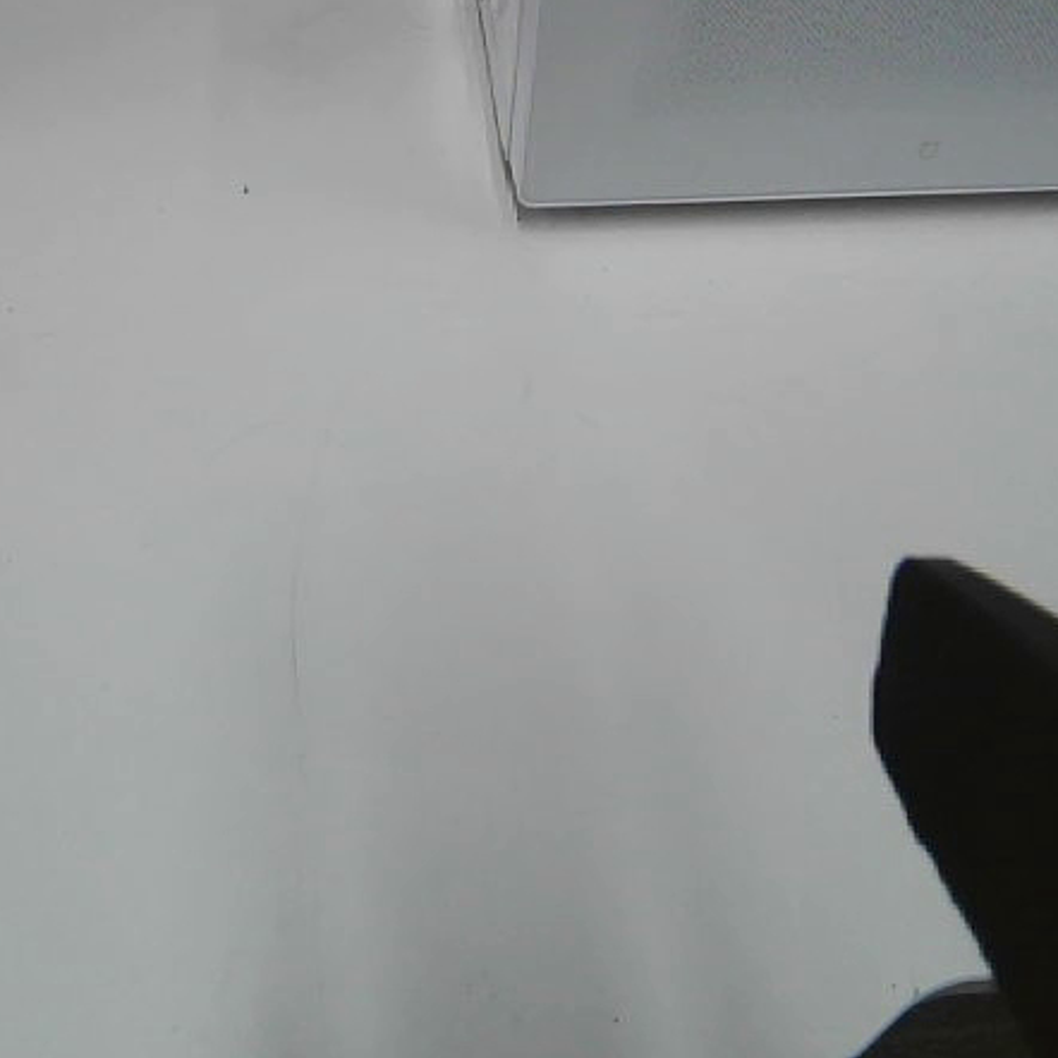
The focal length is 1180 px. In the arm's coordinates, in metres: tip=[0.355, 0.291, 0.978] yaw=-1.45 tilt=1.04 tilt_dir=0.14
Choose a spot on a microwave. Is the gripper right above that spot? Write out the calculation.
Microwave: pixel (685, 56)
Where the gripper would land: below the picture
Gap right in the picture ≈ 0.104 m
Gap up in the picture ≈ 0.360 m
Picture right, in the arm's axes = (cos(yaw), sin(yaw)) = (cos(-1.45), sin(-1.45)) = (0.121, -0.993)
Picture up, in the arm's axes = (-sin(yaw), cos(yaw)) = (0.993, 0.121)
Move = gap right · picture right + gap up · picture up = 0.104 · (0.121, -0.993) + 0.360 · (0.993, 0.121) = (0.370, -0.060) m
New position = tip + move = (0.355, 0.291) + (0.370, -0.060) = (0.725, 0.231) m
Length of the move = √(0.370² + (-0.060)²) = 0.375 m
Lined up (within 0.02 m)? 0.375 ≥ 0.02, so no
